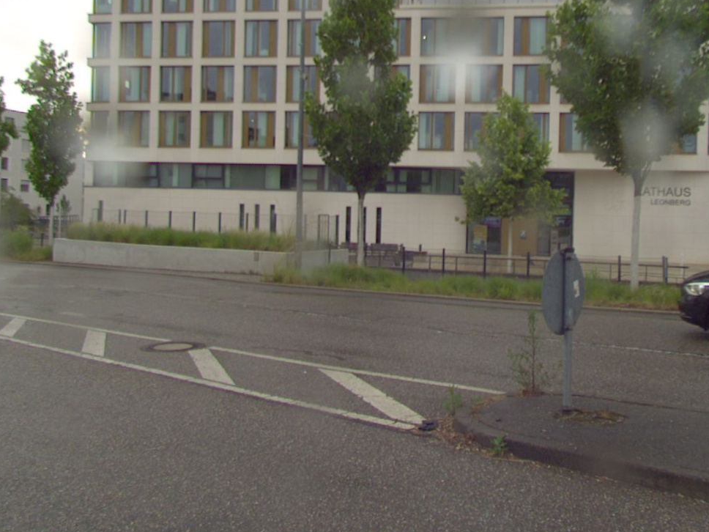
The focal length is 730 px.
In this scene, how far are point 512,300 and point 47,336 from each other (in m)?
8.39

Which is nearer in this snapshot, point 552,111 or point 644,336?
point 644,336

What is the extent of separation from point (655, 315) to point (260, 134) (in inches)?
1749

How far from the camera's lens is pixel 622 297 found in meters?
14.3

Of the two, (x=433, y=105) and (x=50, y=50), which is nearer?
(x=50, y=50)

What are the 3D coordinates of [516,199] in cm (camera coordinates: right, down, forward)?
(620, -246, 2758)

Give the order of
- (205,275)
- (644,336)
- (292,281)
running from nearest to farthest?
(644,336)
(292,281)
(205,275)

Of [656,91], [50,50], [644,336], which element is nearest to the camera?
[644,336]

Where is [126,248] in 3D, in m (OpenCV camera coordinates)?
(-6.91, -0.53, 22.52)

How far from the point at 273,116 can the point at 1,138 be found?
25231 mm

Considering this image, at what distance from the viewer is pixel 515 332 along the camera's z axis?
33.1ft

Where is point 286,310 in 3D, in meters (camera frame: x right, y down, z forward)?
(-1.17, 0.75, 13.01)

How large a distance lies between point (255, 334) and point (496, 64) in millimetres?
43459

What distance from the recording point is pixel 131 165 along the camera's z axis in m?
55.4

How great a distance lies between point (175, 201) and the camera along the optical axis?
54.5 m

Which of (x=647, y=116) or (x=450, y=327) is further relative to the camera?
(x=647, y=116)

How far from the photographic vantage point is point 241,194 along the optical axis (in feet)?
176

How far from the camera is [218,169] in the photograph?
2141 inches

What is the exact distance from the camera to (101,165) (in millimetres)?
55634

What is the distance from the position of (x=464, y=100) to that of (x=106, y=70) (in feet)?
89.1

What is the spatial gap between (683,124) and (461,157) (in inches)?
1457

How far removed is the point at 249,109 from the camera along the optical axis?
174ft

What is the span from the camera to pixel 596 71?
1379cm
